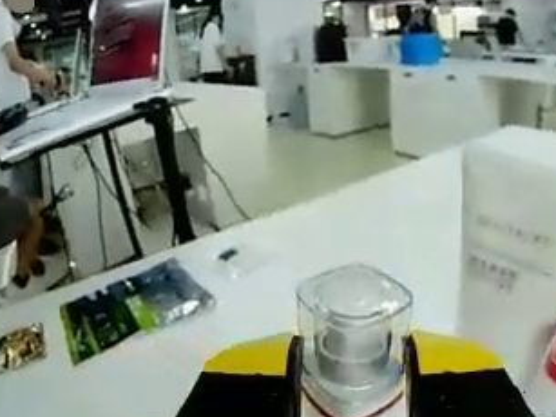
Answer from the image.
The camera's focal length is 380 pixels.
1. At what distance from the camera does the spot at (64, 378) appear, in inches? Digits only.
11.0
2. Going by depth from the camera, is the green packet at pixel (133, 305) the nearer one relative to the white box at pixel (517, 251)?
no
3. how much behind the small bottle at pixel (354, 394) is the spot at (249, 283)
(Unit: inches) Digits only.
11.8
4. Depth estimate for the spot at (272, 368), please. (Unit: inches) Digits only.
3.7
5. Which is more close to camera, the spot at (442, 136) or the spot at (308, 345)?
spot at (308, 345)
6. Determine whether the spot at (524, 312) is positioned at a distance of less than 10 inches from the camera.
yes
7. Give me the range from the camera to the spot at (455, 102). (Unit: inches) Digits only.
94.8
